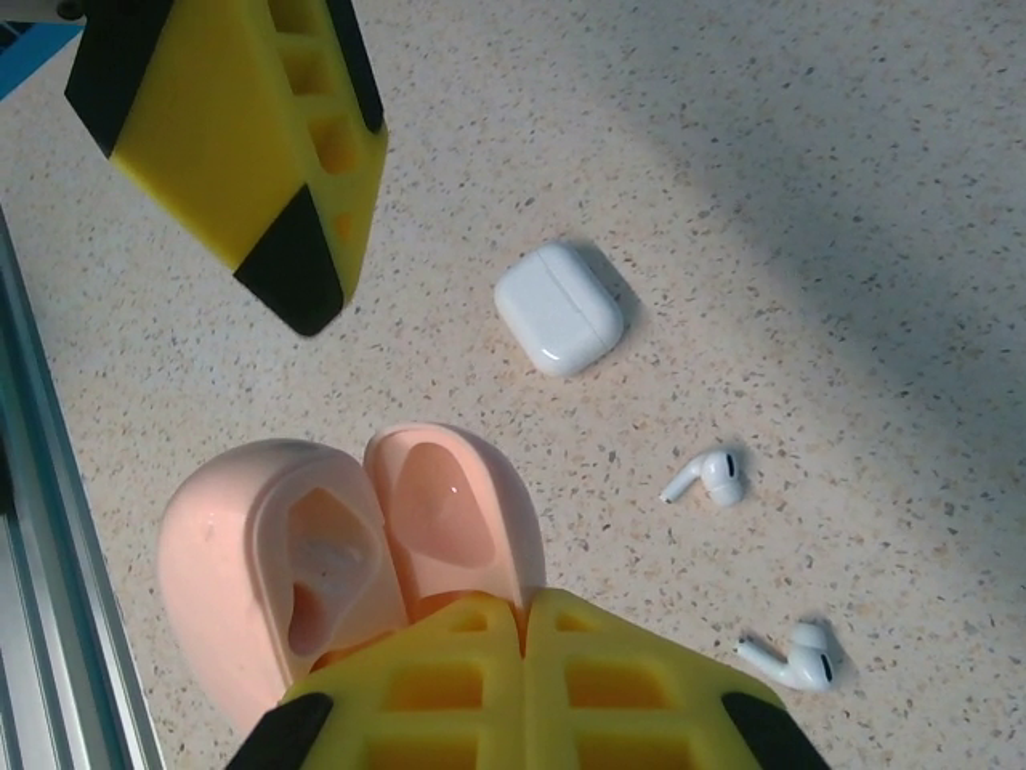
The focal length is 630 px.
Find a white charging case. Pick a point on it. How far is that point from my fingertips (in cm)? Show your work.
Where the fingertips would meet: pixel (524, 624), depth ≈ 9.3 cm
White charging case: pixel (561, 313), depth ≈ 26.9 cm
Forward = object depth - fingertip depth = 26.9 - 9.3 = 17.6 cm
Right of the fingertips ≈ 1.9 cm
Down from the fingertips ≈ -6.8 cm
Straight-line distance = √(forward² + right² + down²) = √(17.6² + 1.9² + (-6.8)²) = 19.0 cm
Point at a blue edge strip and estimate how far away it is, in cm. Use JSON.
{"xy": [40, 40], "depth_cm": 51.8}
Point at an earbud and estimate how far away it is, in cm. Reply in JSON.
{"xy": [714, 466], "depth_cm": 23.9}
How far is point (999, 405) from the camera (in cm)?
22.8
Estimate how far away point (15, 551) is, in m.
0.355
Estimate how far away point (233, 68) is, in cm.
10.0
